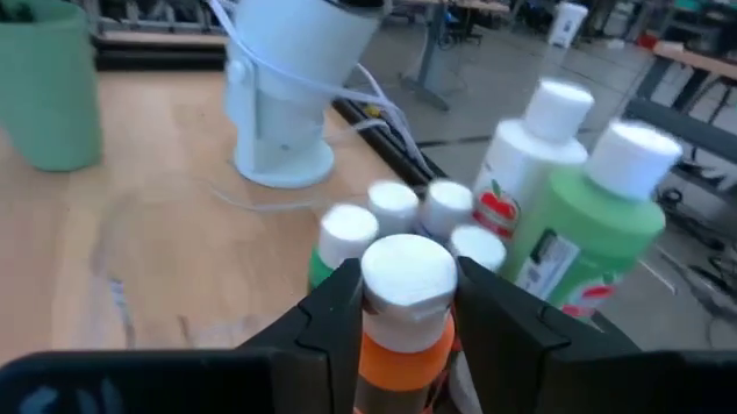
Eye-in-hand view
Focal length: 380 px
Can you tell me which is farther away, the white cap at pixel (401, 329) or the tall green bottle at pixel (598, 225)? tall green bottle
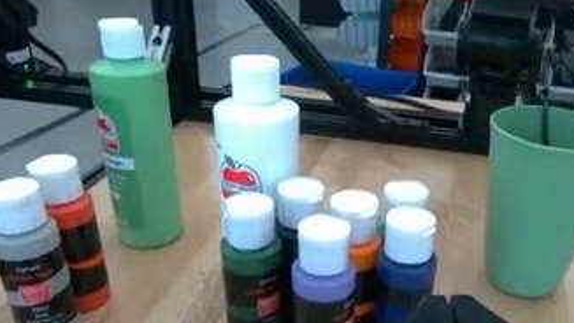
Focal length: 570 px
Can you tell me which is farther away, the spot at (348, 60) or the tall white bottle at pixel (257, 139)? spot at (348, 60)
